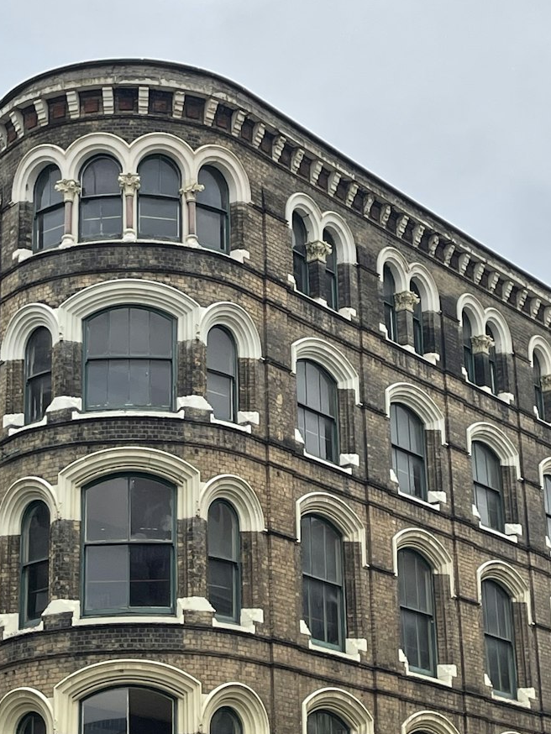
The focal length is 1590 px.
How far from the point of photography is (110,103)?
3282 cm

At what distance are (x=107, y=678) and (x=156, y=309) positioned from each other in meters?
7.38

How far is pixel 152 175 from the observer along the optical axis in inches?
1291

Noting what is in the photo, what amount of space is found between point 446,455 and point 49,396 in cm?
1040

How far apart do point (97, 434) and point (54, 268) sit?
3858 millimetres

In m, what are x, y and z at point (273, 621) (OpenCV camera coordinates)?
(-0.04, 4.83, 30.33)

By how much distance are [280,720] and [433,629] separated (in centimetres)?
629

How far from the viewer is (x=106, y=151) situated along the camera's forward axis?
32736 mm

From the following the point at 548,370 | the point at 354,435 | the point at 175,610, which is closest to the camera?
the point at 175,610

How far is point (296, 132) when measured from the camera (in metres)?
35.3

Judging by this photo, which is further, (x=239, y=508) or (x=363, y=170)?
(x=363, y=170)

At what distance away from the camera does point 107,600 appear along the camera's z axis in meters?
29.2

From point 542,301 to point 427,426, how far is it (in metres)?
6.93

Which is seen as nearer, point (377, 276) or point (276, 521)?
point (276, 521)

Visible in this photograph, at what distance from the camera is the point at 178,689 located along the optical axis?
2841 cm

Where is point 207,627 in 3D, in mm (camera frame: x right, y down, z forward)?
(-1242, 4736, 29019)

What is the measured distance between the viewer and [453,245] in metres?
39.3

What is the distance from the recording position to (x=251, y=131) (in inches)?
1342

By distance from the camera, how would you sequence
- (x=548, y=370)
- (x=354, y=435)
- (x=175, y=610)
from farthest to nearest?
(x=548, y=370) → (x=354, y=435) → (x=175, y=610)

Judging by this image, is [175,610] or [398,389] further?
[398,389]

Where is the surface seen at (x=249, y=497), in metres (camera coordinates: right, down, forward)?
(-0.50, 2.53, 30.89)

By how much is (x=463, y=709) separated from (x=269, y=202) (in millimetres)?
11758

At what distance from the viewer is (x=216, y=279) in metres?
32.1
